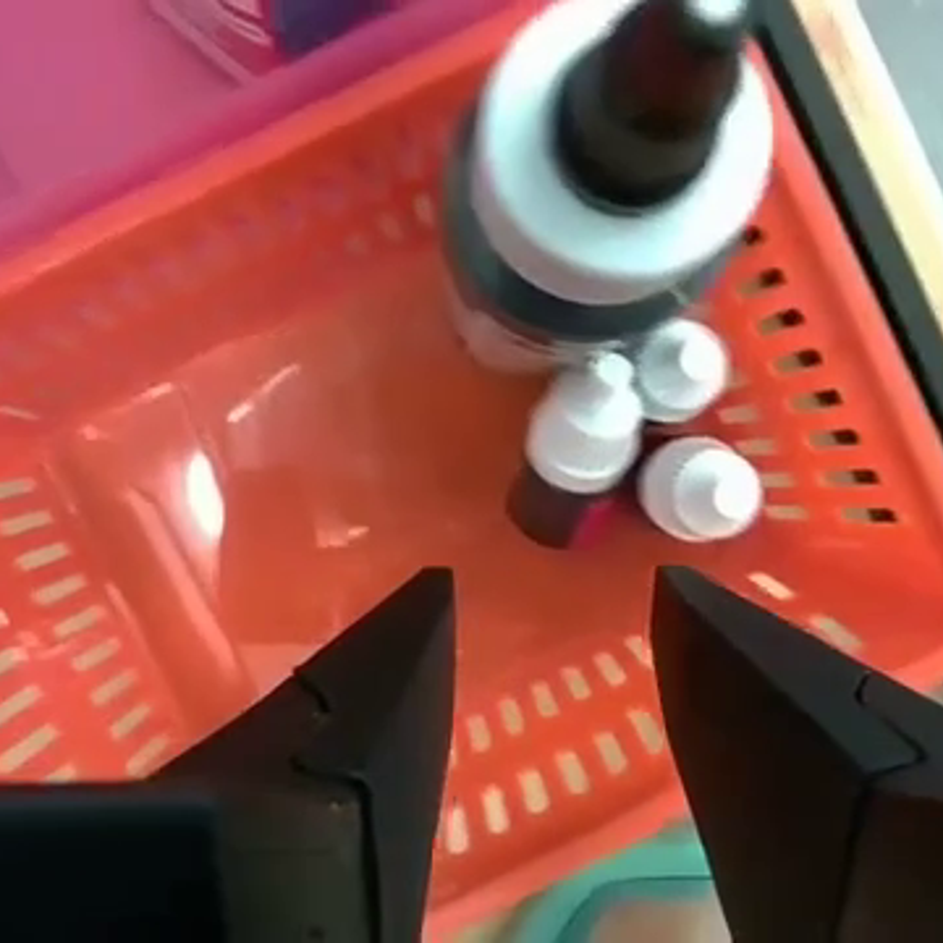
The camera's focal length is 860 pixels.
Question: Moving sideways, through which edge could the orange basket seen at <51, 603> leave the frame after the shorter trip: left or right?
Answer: left

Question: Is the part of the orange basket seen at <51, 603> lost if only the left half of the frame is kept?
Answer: no

